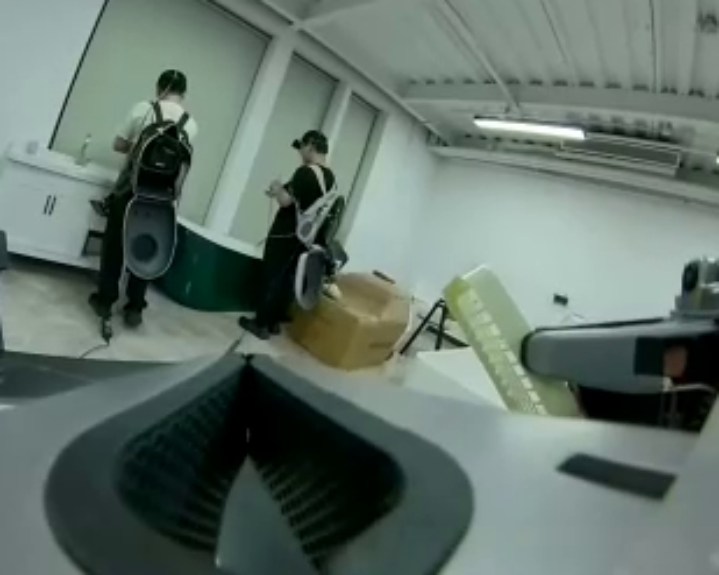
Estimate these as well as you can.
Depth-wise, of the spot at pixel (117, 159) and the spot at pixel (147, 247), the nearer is the spot at pixel (147, 247).
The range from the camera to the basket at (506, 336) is 0.24 metres.
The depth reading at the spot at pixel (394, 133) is 4.27 metres.
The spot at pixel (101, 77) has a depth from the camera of 1.80 metres.
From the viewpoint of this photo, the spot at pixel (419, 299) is 5.27 metres away.
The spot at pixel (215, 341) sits 2.29 metres from the camera.
